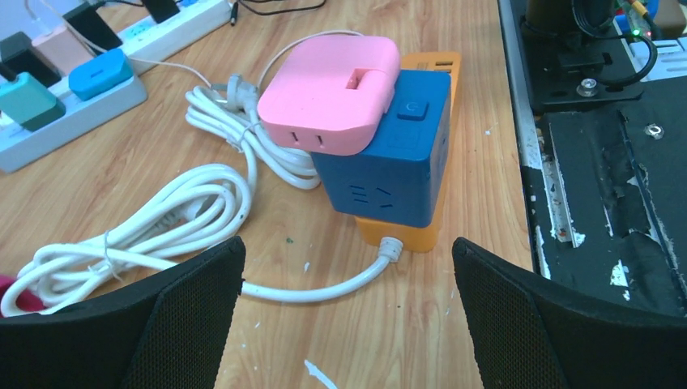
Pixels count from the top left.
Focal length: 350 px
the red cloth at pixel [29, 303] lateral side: left
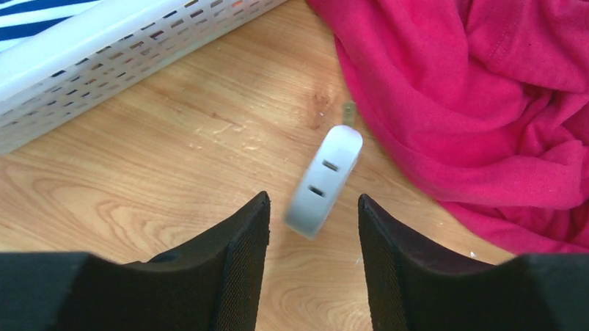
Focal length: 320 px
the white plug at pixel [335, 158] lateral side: right
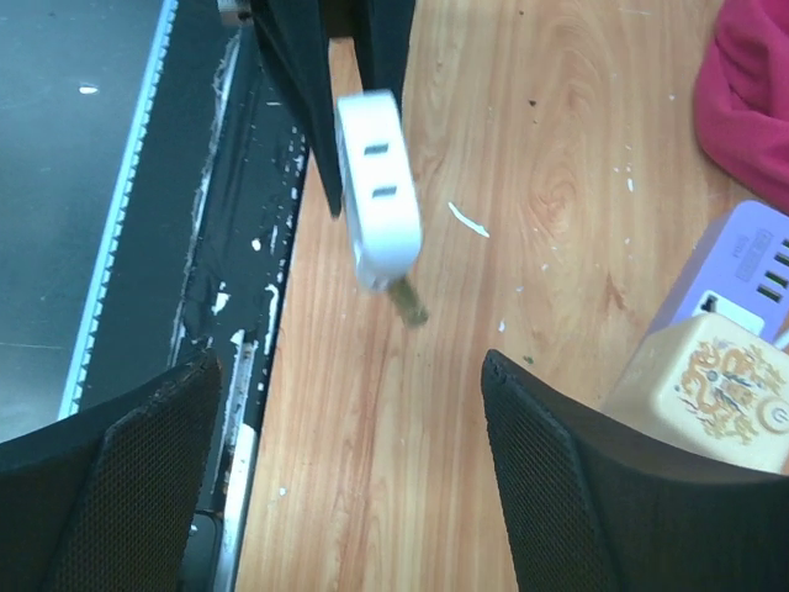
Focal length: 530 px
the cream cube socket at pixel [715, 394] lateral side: right
